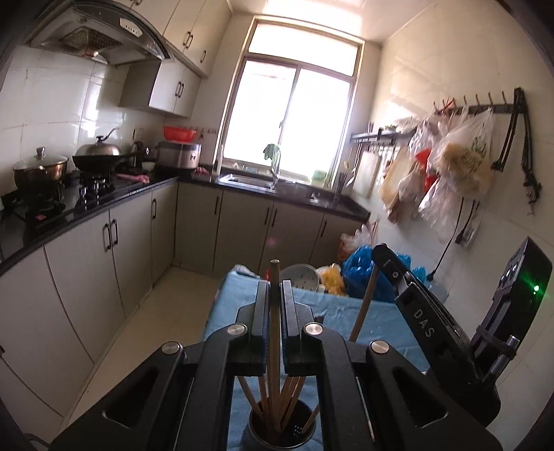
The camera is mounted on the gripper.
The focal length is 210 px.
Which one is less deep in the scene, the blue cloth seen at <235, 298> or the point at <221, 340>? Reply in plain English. the point at <221, 340>
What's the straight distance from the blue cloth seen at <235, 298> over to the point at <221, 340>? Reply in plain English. About 0.47 meters.
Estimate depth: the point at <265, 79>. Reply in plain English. The camera is 1.73 meters from the point at <265, 79>.
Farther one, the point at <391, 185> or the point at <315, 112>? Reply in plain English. That would be the point at <315, 112>.
